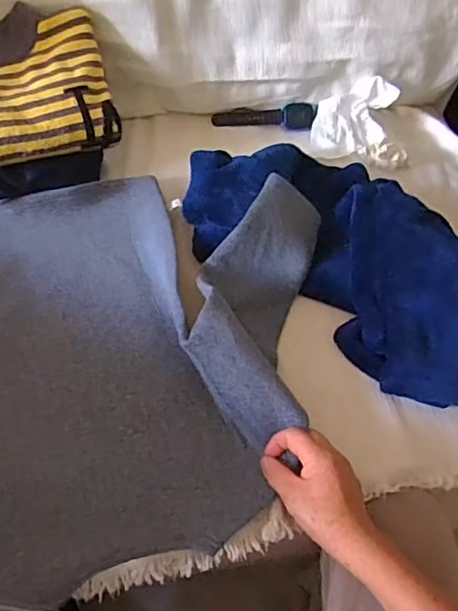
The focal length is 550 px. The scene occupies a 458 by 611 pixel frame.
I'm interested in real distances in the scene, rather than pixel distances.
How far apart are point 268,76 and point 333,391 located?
0.49 meters

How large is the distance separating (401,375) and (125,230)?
1.232 ft

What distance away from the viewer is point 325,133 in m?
0.86

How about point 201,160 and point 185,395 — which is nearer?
point 185,395

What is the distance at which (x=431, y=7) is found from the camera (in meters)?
0.80

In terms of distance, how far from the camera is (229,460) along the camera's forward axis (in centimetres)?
53.7

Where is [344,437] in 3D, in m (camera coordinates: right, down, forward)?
(0.119, 0.139, 0.582)

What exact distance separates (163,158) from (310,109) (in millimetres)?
247

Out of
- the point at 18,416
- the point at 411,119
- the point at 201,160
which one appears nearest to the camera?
the point at 18,416

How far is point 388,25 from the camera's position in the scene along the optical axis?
2.625 ft

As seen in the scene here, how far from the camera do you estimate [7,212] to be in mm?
683

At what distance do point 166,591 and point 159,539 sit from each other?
377mm

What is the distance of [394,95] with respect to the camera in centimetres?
86.0

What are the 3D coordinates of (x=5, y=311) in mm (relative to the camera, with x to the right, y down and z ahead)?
(-248, 7, 587)

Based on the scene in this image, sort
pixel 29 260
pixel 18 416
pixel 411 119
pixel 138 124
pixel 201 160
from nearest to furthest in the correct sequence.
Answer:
pixel 18 416
pixel 29 260
pixel 201 160
pixel 138 124
pixel 411 119

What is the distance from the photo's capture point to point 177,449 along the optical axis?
0.54 meters

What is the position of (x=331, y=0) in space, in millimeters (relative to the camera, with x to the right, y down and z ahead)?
(136, -412, 768)

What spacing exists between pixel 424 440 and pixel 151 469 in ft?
0.94

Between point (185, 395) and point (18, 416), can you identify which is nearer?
point (18, 416)

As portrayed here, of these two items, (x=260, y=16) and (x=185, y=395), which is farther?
(x=260, y=16)

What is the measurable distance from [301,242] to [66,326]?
296mm

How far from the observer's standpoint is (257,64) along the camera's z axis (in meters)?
0.81

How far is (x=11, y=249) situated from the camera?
2.145ft
